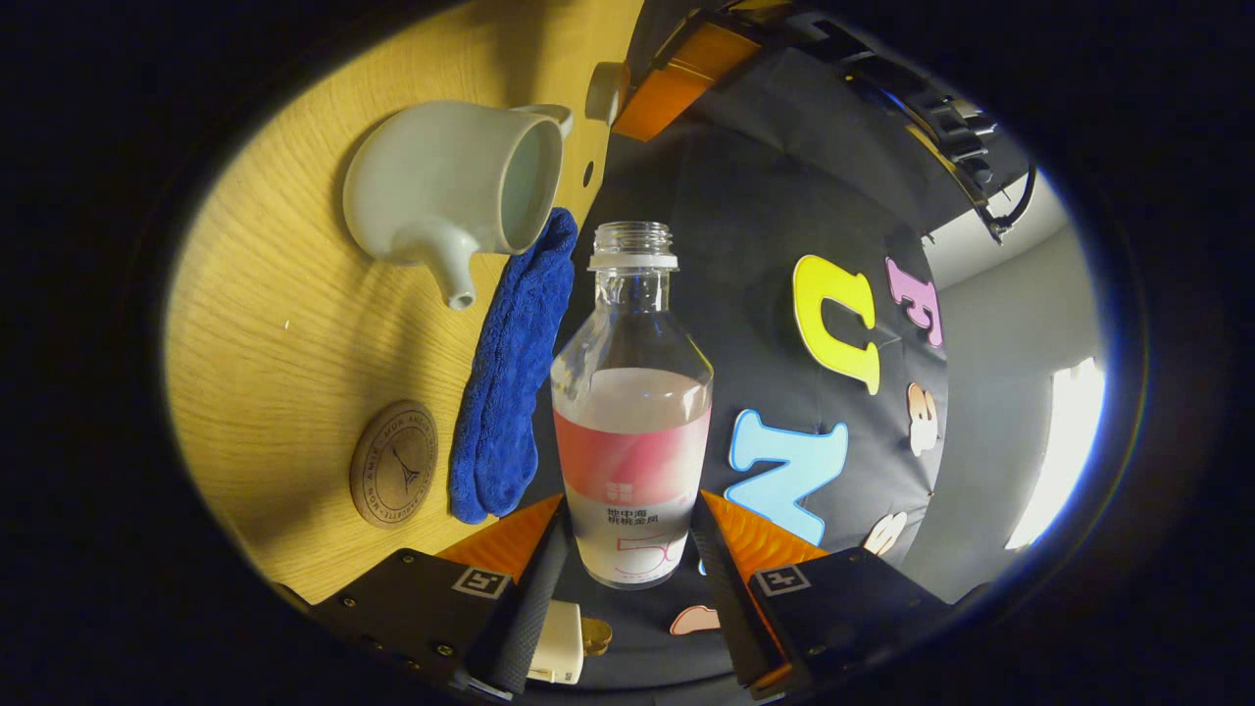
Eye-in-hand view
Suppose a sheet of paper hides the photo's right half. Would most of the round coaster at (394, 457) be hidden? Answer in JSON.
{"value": "no"}
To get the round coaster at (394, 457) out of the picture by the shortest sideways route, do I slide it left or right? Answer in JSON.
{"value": "left"}
